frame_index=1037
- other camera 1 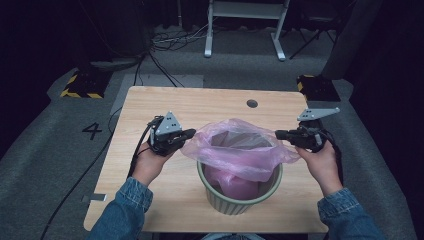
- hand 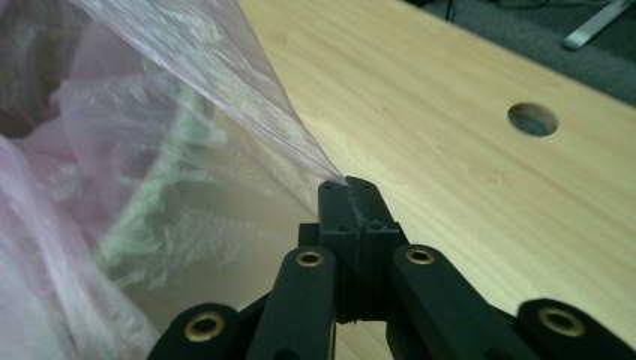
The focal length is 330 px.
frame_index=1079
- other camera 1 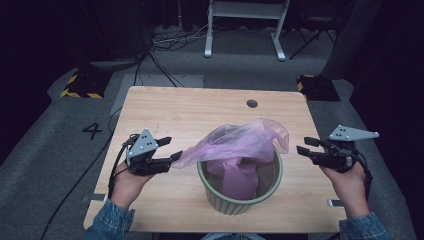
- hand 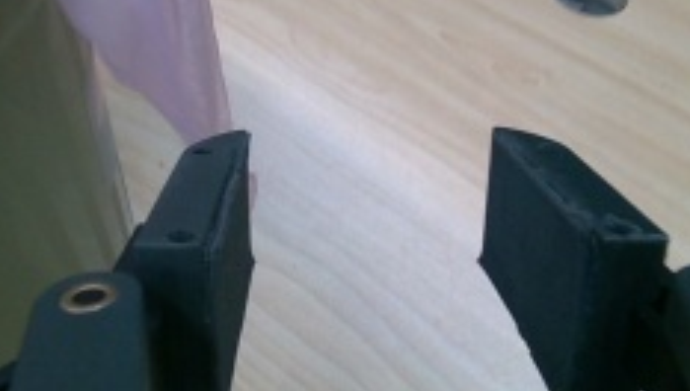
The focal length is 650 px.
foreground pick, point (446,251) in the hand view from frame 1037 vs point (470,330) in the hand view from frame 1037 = point (470,330) in the hand view from frame 1037
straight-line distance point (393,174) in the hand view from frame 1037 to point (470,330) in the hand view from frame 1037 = 10.9 inches
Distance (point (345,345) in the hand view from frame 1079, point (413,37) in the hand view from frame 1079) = 7.8 inches
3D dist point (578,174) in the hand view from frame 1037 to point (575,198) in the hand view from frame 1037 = 1.1 inches
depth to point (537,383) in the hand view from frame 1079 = 10.9 inches
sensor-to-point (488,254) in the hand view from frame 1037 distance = 10.7 inches
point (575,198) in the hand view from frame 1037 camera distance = 11.6 inches
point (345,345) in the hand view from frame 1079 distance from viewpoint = 11.1 inches
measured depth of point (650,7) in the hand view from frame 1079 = 16.2 inches
